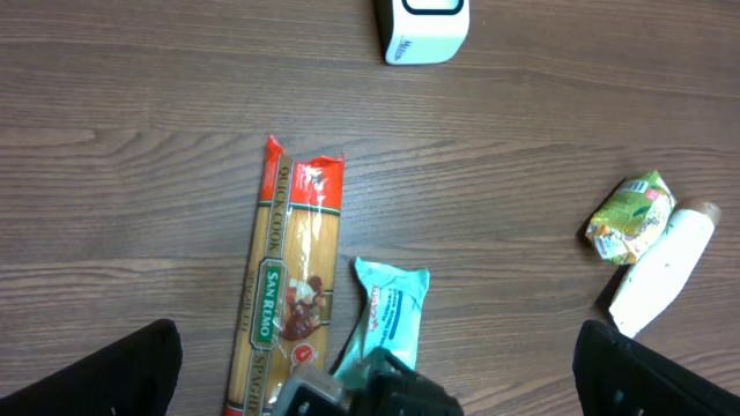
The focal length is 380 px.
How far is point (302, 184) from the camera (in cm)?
36.2
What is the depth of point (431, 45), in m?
0.417
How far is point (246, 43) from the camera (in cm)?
40.3
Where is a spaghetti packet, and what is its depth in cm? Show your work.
Pixel: (289, 282)
Edges: (246, 275), (332, 289)
Size in the image = √((332 − 246)² + (289 − 275)²) = 87 px
Physical size ≈ 8.0 cm
Depth = focal length × physical size / size in the image = 380 × 8.0 / 87 = 34.9 cm
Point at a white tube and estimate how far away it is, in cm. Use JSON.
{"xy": [656, 277], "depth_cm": 44.7}
